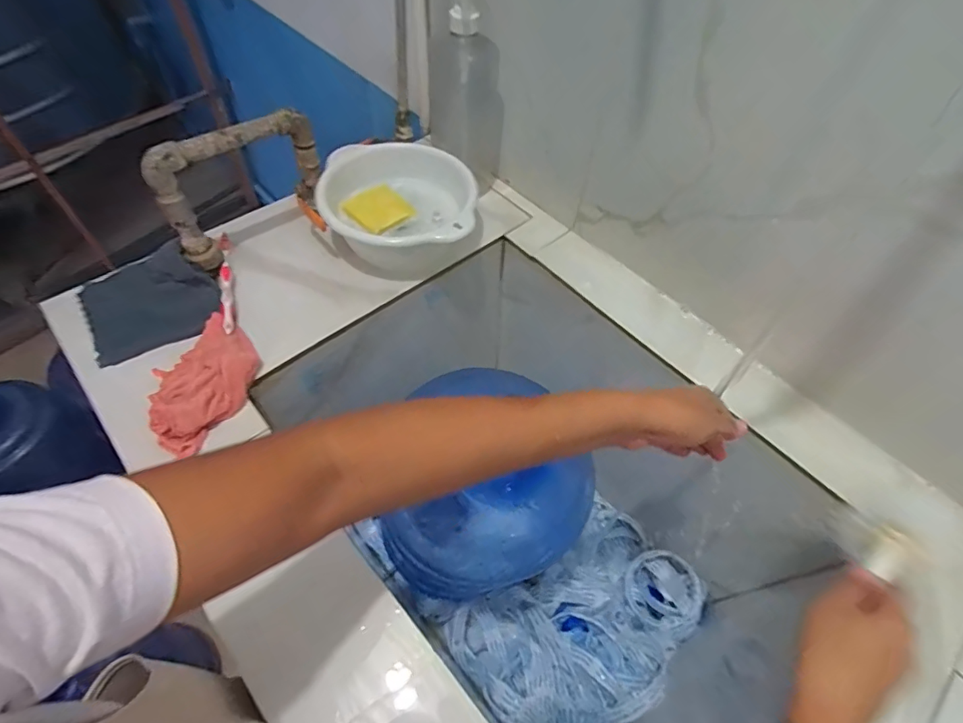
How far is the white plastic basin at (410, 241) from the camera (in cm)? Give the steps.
Edge pixels: (315, 201), (478, 201)
Real span ≈ 22.3 cm
Span in the image = 478 - 315 = 163 px
Focal length ≈ 490 px
Distance from the camera = focal length * real span / span in the image = 490 * 22.3 / 163 = 67.0 cm
